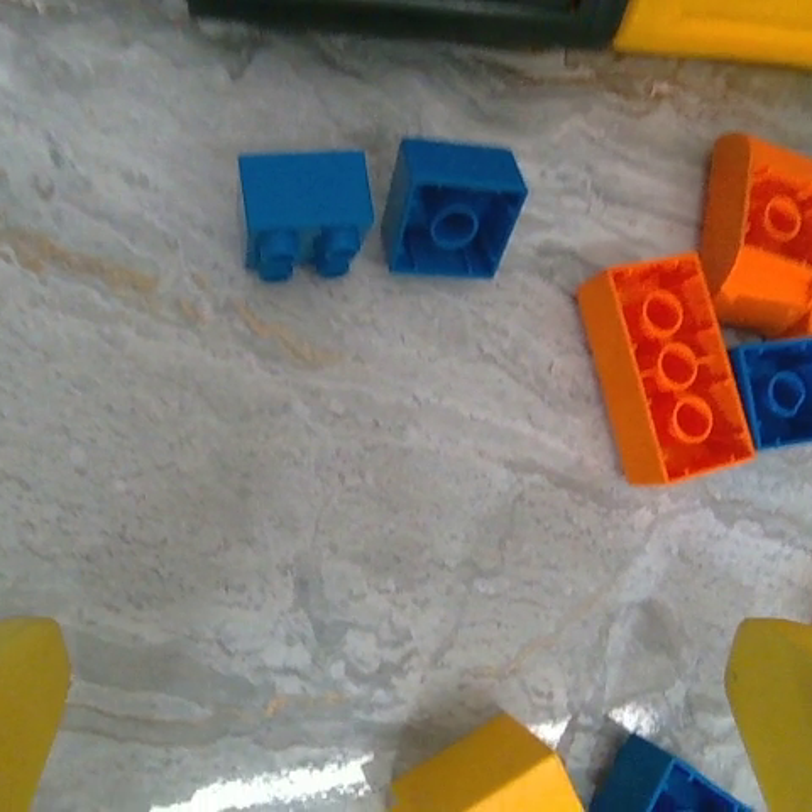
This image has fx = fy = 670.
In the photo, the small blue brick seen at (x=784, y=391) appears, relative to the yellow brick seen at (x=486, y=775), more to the right.
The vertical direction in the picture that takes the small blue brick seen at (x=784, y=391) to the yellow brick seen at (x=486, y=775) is down.
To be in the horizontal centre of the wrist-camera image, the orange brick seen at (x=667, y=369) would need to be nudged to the left.
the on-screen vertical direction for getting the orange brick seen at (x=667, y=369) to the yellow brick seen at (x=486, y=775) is down
